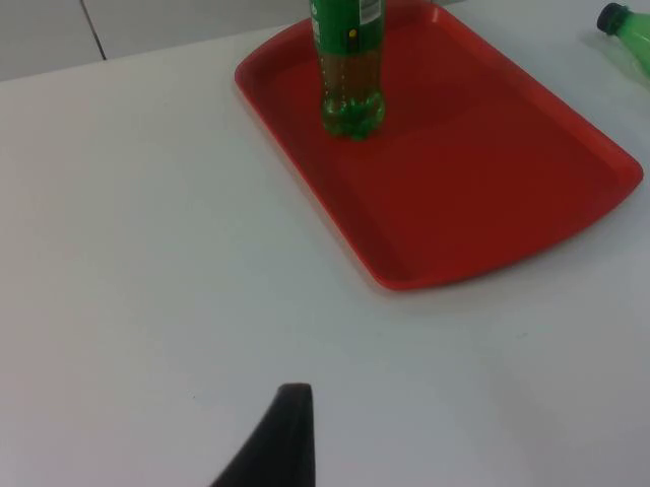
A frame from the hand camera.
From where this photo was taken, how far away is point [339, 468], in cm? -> 39.8
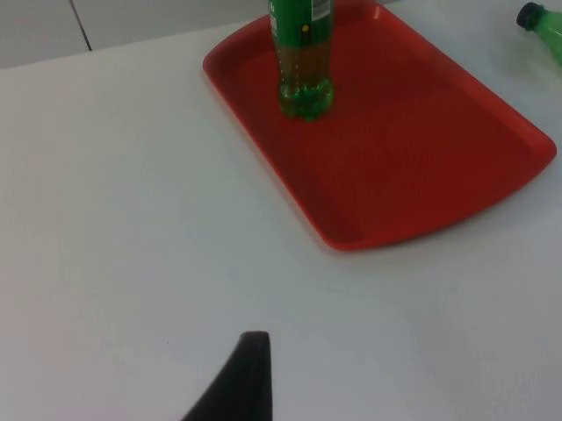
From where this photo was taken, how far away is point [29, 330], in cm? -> 44.9
